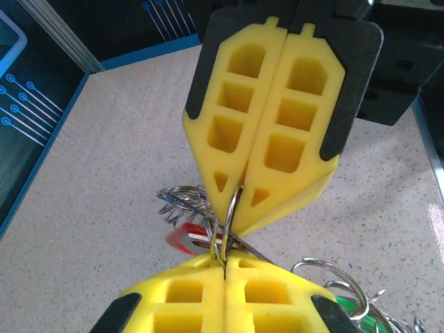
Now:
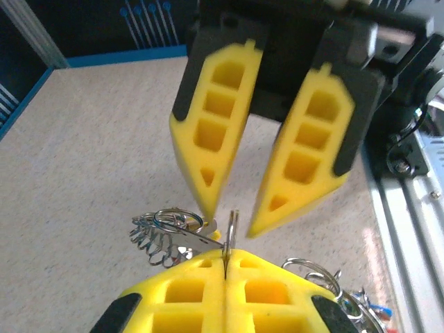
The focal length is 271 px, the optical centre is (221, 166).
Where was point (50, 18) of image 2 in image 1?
[80, 25]
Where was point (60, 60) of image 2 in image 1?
[95, 64]
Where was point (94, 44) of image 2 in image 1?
[123, 43]
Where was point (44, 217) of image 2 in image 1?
[90, 219]
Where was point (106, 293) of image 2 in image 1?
hidden
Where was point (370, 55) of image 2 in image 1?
moved
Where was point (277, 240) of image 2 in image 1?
[321, 233]
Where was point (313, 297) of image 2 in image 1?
on the gripper
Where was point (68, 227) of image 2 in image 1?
[111, 227]
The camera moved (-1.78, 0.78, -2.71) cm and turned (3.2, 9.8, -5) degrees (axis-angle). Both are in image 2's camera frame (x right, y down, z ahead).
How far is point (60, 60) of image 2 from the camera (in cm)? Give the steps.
In image 1: (95, 64)
Lens distortion: small
With the camera's turn undone = (95, 64) rotated by (-3.2, -9.8, 5) degrees = (47, 58)
Shift in x = 47 − 60 = -13 px
Pixels from centre = 47 − 221 = -174 px
Depth = (focal length × move right − pixels from centre × move ahead) ÷ shift = (271 × (-1.78) − (-174) × (-2.71)) ÷ (-13) = (-482.38 − 471.54) ÷ (-13) = -953.92 ÷ (-13) = 73.4 cm
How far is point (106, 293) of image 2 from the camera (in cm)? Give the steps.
In image 1: hidden, so can't triangulate
Depth ≈ 34.5 cm
